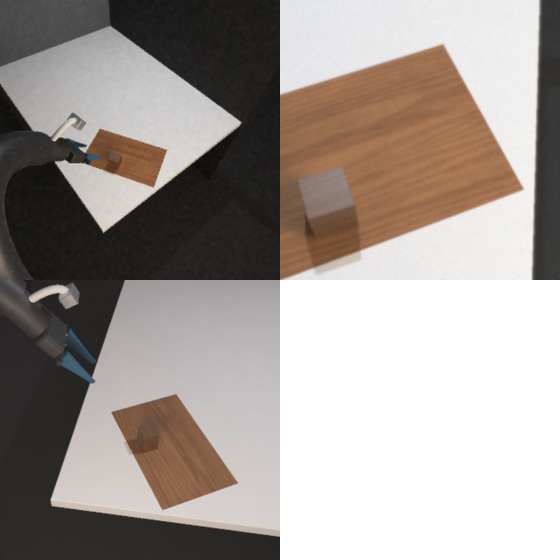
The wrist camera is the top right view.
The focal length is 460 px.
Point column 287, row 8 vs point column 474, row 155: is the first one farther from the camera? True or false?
True.
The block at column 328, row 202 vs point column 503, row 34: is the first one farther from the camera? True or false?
False.
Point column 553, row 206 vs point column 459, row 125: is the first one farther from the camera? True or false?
True.
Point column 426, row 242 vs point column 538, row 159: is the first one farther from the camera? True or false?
False.
